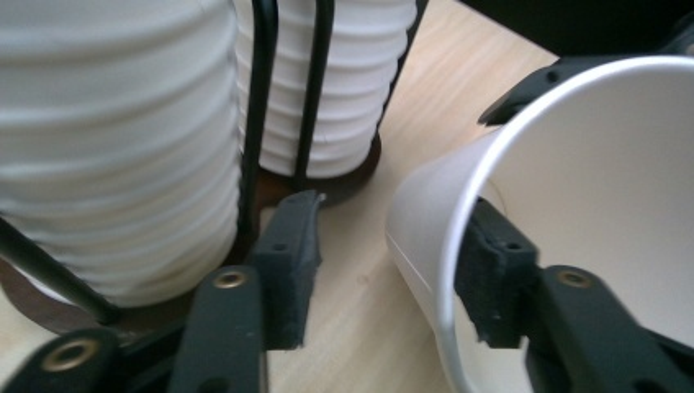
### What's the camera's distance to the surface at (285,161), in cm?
18.2 centimeters

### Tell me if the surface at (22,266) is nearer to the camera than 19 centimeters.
yes

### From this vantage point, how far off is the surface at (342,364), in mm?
159 millimeters

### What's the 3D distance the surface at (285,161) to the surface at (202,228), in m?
0.066 meters

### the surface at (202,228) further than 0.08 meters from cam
yes

